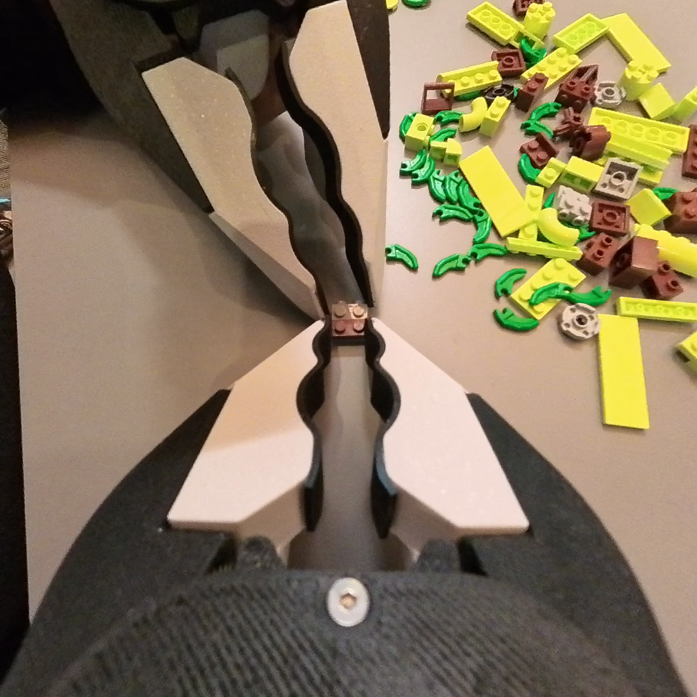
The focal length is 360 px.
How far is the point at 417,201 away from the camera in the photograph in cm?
18.4

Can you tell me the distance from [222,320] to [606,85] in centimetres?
24.2

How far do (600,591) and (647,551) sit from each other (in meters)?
0.111

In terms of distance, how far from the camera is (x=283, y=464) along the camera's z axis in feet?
0.243

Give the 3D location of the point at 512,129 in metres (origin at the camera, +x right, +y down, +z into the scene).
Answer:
(0.089, -0.119, 0.196)

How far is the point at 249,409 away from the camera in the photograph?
0.289 ft

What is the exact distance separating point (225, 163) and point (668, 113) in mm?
230

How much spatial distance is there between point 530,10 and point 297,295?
224 millimetres

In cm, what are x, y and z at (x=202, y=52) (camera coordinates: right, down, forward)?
(-4.9, -9.9, 12.1)

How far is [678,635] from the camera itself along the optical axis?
12.2cm

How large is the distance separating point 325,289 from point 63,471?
0.444 feet

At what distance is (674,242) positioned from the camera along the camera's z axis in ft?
0.523

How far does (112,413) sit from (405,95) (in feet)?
0.743

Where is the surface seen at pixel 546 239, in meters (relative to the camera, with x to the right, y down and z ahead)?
(0.094, -0.052, 0.172)

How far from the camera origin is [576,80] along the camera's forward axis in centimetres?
19.5

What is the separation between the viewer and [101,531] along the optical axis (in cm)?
6.2

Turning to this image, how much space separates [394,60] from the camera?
21.7 cm

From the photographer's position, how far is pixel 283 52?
0.114 meters
